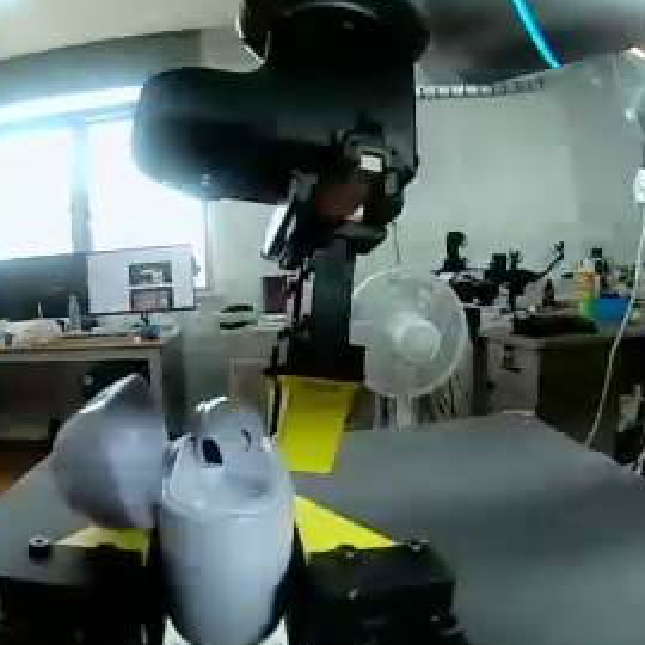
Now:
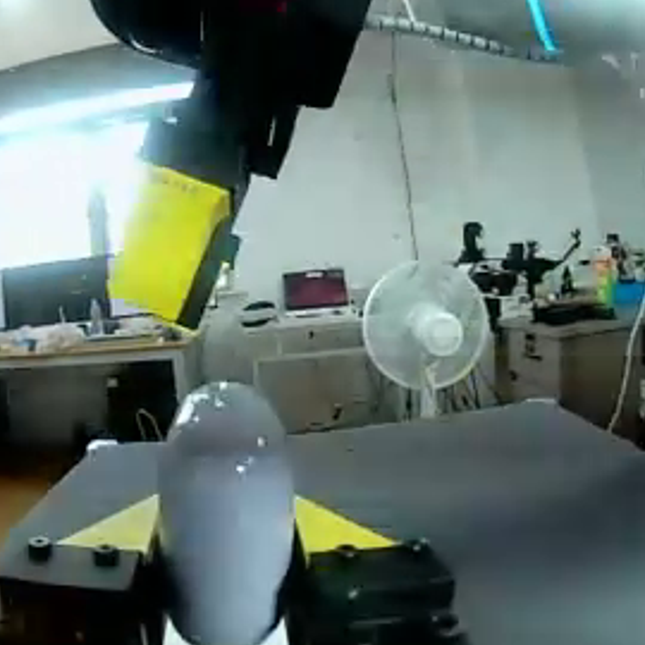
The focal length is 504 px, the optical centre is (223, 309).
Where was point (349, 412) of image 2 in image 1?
hidden
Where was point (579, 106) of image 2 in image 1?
[568, 120]
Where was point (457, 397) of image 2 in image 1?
[433, 406]
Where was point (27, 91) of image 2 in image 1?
[16, 85]
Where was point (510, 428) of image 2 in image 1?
[490, 439]
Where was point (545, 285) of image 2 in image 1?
[527, 297]
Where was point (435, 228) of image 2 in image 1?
[418, 236]
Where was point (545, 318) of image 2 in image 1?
[525, 330]
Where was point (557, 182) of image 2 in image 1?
[543, 195]
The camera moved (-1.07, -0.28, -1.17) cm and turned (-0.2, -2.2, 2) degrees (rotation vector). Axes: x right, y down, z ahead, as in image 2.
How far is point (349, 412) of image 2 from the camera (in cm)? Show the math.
In image 1: hidden, so can't triangulate
Estimated depth: about 252.2 cm
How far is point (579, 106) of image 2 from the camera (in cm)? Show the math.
In image 1: (568, 120)
Lens distortion: too large to triangulate
Estimated depth: about 238.5 cm
